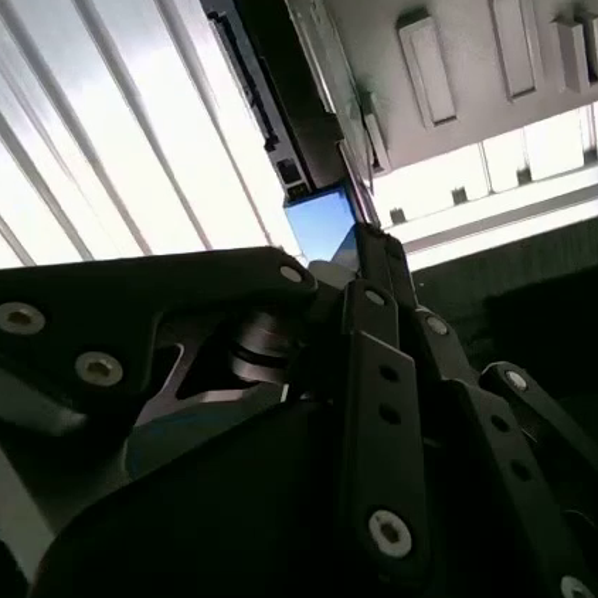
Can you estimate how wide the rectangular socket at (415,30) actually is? approx. 1.8 cm
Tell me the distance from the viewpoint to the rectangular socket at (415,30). approx. 27.8 cm
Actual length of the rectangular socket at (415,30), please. approx. 5.5 cm
